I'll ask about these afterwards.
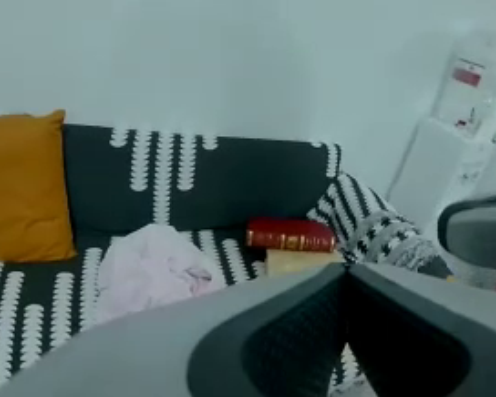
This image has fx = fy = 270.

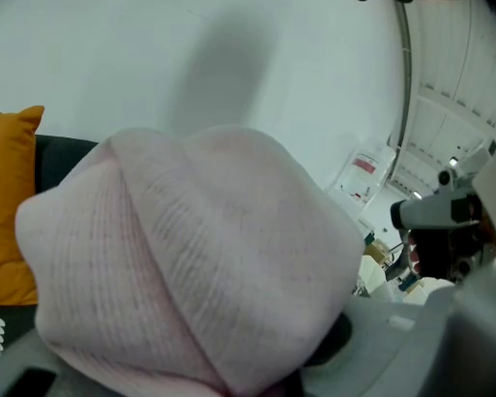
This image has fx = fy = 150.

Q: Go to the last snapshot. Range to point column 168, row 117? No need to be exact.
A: That's 300 millimetres.
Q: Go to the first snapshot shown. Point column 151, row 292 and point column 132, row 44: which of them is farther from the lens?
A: It's point column 132, row 44.
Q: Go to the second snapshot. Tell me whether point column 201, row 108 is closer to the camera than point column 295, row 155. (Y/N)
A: Y.
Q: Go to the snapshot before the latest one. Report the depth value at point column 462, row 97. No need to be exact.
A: 879 millimetres or so.
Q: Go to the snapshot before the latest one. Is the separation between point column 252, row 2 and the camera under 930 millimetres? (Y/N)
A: Y.
